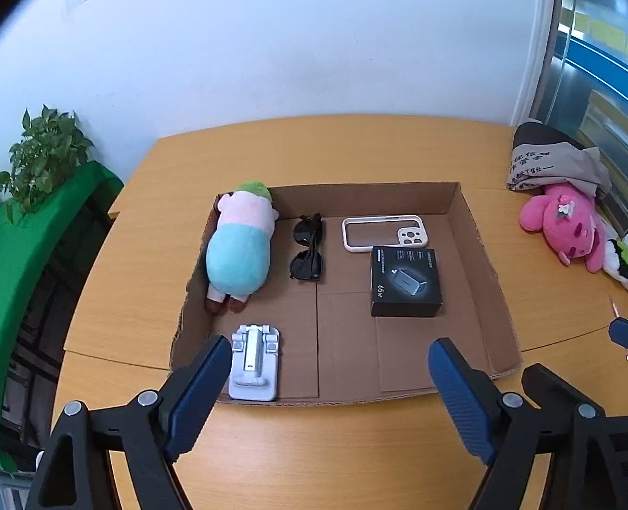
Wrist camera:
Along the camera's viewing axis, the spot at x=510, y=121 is 807 millimetres out.
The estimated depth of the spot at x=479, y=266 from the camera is 400 millimetres.
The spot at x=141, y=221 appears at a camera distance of 599 millimetres.
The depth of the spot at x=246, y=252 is 405 millimetres.
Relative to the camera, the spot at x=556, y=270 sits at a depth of 437 millimetres.
